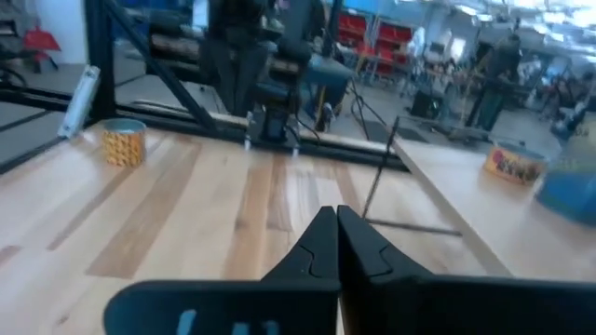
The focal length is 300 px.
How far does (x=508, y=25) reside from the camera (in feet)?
12.265

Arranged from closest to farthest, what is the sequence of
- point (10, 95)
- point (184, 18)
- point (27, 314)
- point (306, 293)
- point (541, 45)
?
1. point (306, 293)
2. point (27, 314)
3. point (184, 18)
4. point (10, 95)
5. point (541, 45)

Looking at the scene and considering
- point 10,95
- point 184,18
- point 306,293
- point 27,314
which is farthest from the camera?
point 10,95

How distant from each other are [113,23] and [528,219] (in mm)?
728

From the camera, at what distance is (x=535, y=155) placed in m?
0.372

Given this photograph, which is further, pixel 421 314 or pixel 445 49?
pixel 445 49

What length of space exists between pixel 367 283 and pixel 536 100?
489.4 centimetres

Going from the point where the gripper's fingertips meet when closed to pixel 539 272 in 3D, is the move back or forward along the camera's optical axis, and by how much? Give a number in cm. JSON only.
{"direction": "forward", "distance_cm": 10.3}

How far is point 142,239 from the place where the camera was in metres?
0.368

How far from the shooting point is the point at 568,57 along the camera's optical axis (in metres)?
3.662

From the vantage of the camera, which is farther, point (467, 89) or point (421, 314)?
point (467, 89)

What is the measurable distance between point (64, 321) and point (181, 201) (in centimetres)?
21.2

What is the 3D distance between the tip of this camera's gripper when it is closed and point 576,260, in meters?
0.251

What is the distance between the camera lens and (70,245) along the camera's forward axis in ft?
1.114

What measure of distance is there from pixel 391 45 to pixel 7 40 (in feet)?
13.165

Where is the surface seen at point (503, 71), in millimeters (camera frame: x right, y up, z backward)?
(2589, 1258, -3825)

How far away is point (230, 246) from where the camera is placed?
38.9cm

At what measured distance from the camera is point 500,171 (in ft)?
1.256

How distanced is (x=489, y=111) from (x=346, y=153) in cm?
403.8

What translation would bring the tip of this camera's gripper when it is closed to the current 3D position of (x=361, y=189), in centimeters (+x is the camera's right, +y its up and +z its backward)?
(11.3, -2.1, -50.1)

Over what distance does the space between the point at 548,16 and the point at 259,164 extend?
15.446 ft

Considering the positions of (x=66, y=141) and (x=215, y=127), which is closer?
(x=66, y=141)

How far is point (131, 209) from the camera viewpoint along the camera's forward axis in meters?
0.415

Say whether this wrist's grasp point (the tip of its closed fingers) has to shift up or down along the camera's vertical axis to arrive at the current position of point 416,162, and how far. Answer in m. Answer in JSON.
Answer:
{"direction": "up", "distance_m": 0.027}

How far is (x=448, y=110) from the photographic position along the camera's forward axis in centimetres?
405.3

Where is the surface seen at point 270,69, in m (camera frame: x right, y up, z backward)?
(-0.038, 0.129, -0.387)

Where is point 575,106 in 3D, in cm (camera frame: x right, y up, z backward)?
(345.1, 79.2, -375.4)
